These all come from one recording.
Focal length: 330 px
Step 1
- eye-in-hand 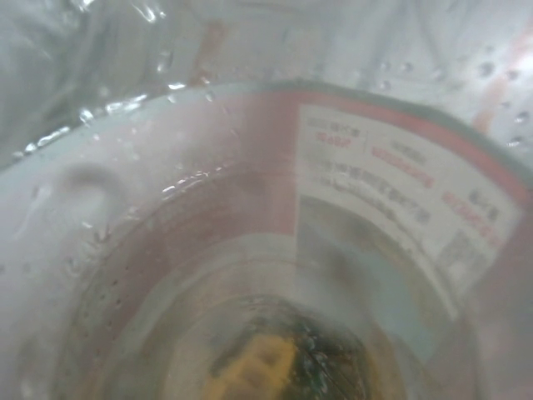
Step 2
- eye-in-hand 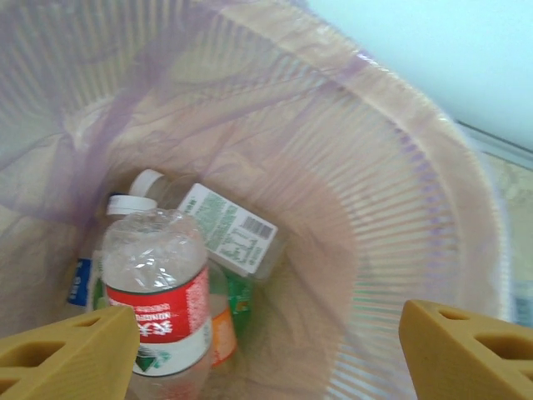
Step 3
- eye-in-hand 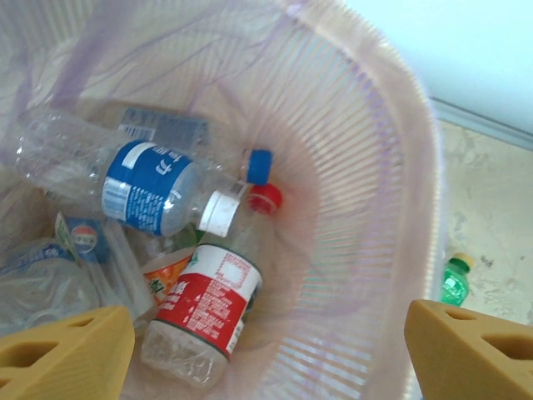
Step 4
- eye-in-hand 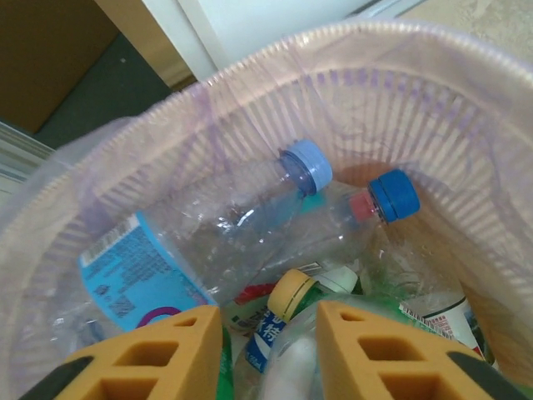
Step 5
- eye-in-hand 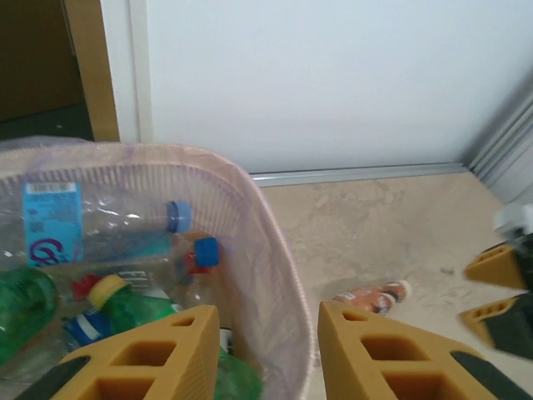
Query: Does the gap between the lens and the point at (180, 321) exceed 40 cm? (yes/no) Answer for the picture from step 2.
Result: no
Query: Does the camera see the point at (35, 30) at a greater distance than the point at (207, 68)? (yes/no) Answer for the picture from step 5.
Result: yes
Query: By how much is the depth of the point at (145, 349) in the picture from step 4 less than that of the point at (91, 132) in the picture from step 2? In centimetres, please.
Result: 16.2 cm
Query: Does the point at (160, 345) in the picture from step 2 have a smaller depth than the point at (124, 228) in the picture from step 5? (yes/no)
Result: yes
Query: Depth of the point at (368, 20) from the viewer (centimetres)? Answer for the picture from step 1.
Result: 16.9 cm
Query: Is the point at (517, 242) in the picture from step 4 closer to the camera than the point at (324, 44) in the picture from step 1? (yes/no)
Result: yes
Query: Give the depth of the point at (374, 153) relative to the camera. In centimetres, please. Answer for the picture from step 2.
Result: 18.6 cm
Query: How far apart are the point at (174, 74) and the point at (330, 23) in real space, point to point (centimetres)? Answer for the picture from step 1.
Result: 8.5 cm
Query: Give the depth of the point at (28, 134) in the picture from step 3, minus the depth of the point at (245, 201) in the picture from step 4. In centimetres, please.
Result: 3.4 cm
